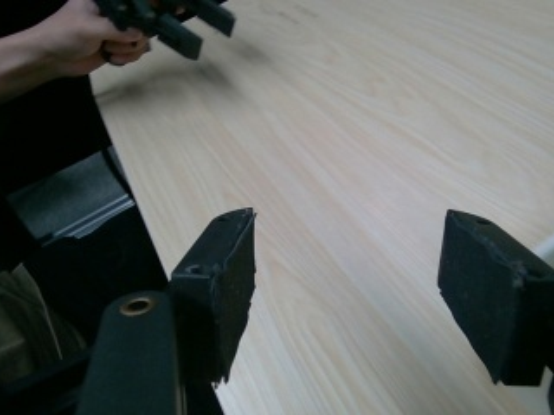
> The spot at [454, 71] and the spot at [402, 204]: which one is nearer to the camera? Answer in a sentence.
The spot at [402, 204] is the nearer one.
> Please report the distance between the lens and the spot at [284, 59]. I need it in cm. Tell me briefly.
43 centimeters, roughly.
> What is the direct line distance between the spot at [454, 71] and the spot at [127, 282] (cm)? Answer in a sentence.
It's about 39 centimeters.
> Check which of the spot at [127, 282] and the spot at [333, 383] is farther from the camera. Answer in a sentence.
That would be the spot at [127, 282].
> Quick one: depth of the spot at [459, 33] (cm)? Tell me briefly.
Maybe 37 centimeters.
